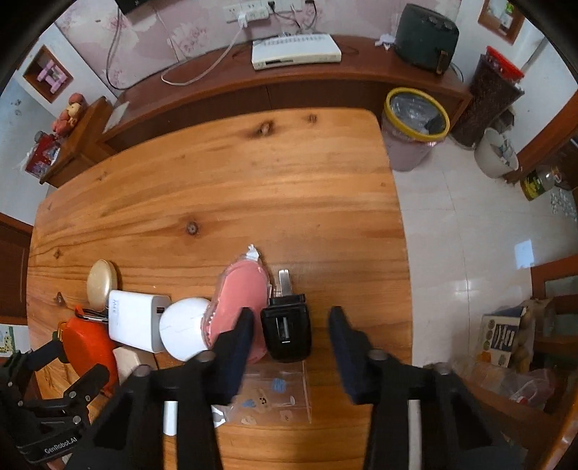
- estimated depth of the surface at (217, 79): 0.600 meters
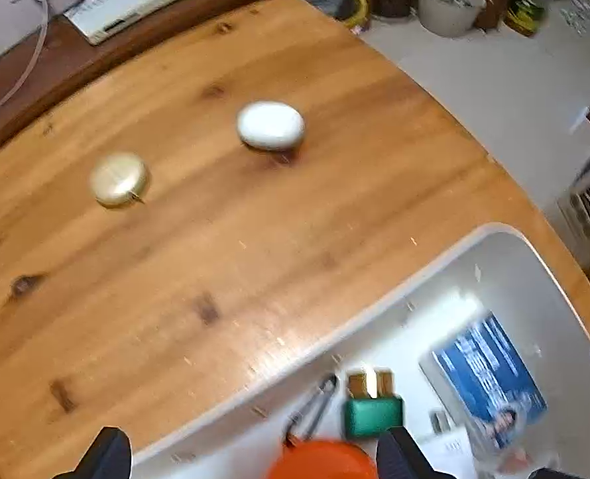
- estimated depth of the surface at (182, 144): 0.354 meters
